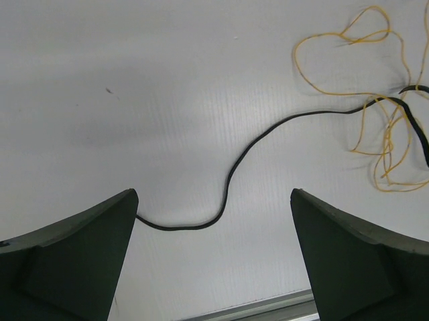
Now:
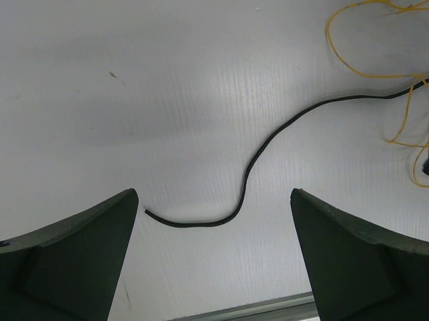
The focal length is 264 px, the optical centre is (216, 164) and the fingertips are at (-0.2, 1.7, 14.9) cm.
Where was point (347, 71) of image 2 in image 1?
[311, 91]
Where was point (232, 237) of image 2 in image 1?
[216, 239]
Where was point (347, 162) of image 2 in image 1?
[317, 169]
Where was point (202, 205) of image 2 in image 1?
[187, 210]
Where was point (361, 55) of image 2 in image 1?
[323, 77]
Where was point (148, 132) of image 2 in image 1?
[139, 142]
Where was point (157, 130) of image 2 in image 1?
[147, 141]
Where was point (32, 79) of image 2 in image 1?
[34, 95]
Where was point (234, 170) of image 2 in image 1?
[217, 176]
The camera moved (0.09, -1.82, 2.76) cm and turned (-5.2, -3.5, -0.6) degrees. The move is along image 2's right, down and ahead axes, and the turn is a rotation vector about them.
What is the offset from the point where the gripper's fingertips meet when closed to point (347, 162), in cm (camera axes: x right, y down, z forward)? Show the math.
Match in image 1: (317, 169)
Lens distortion: small
Without the rotation = (317, 169) rotated by (5.2, 3.5, 0.6) degrees = (336, 146)
Parallax in y = 146 − 162 = -16 px
Pixels from centre = 146 − 164 = -18 px
Depth = (focal length × move down − pixels from centre × move ahead) / parallax = (264 × (-1.82) − (-18) × 2.76) / (-16) = (-480.48 − (-49.68)) / (-16) = -430.8 / (-16) = 26.9 cm
Right of the camera ≈ 13.5 cm
Down from the camera ≈ -0.2 cm
Offset = (right, down, depth) − fingertips = (13.5, -0.2, 26.9) − (-0.2, 1.7, 14.9) = (13.7, -1.9, 12.0) cm
Between the fingers? no
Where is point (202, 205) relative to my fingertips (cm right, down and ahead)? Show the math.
Match in image 1: (187, 210)
Lens distortion: small
Without the rotation = (187, 210) rotated by (5.2, 3.5, 0.6) degrees = (203, 185)
Parallax in y = 185 − 205 = -20 px
Pixels from centre = 185 − 164 = 21 px
Depth = (focal length × move down − pixels from centre × move ahead) / parallax = (264 × (-1.82) − 21 × 2.76) / (-20) = (-480.48 − 57.96) / (-20) = -538.44 / (-20) = 26.9 cm
Right of the camera = (x − centre x) × depth / focal length = (202 − 216) × 26.9 / 264 = -1.4 cm
Down from the camera = (y − centre y) × depth / focal length = (205 − 164) × 26.9 / 264 = 4.2 cm
Offset = (right, down, depth) − fingertips = (-1.4, 4.2, 26.9) − (-0.2, 1.7, 14.9) = (-1.2, 2.5, 12.0) cm
Between the fingers? no
